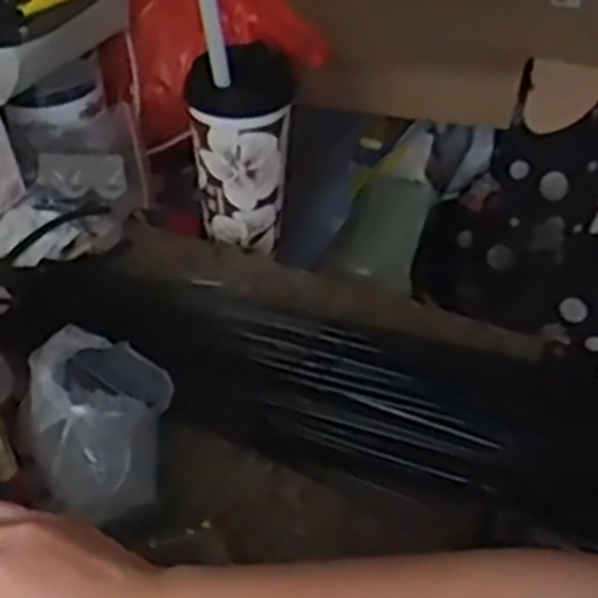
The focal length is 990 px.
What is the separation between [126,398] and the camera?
649 millimetres

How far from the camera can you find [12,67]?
77.2 cm

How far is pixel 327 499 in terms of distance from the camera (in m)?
0.62

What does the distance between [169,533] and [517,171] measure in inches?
36.60

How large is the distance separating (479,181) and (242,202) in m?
0.66

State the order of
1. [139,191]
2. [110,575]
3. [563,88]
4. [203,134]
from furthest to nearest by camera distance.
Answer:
1. [563,88]
2. [139,191]
3. [203,134]
4. [110,575]

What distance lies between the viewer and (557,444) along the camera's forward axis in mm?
631

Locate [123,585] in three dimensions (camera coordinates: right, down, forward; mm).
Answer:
(-80, 131, 447)

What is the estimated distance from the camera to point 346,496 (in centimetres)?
62.2

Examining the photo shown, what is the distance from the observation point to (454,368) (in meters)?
0.69

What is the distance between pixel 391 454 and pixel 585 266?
0.85 meters

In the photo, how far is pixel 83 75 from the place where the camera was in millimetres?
891

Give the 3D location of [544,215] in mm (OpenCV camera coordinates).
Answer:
(333, -114, 1400)

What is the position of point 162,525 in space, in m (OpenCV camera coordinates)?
(-0.083, 0.138, 0.596)

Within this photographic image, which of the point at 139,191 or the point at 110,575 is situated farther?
the point at 139,191

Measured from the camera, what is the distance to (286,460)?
2.087ft

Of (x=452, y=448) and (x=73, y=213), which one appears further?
(x=73, y=213)

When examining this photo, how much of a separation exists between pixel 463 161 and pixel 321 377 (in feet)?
2.68

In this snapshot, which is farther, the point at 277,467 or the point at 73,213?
the point at 73,213

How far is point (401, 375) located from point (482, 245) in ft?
2.63

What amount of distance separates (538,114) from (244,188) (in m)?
0.39

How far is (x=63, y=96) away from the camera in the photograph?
0.88 meters

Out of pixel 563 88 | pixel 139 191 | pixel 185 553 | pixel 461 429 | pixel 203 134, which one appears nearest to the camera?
pixel 185 553
